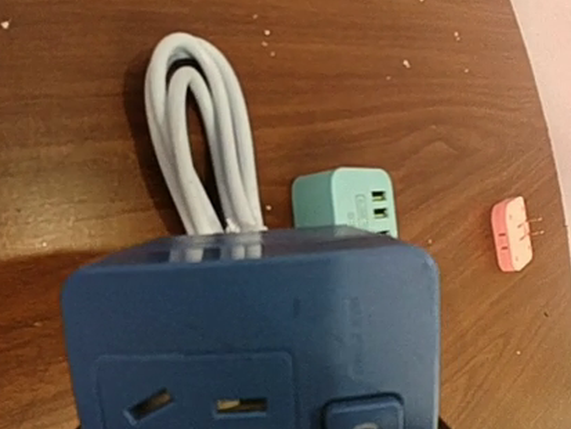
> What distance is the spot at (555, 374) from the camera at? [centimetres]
Around 50.3 cm
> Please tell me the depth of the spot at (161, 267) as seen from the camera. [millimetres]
Around 65 mm
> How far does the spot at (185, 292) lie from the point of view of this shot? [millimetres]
Around 66 mm
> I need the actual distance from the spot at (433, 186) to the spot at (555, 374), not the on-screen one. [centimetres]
Around 35.9 cm
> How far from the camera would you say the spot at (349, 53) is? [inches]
Around 11.7 in
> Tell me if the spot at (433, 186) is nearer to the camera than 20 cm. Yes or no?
No
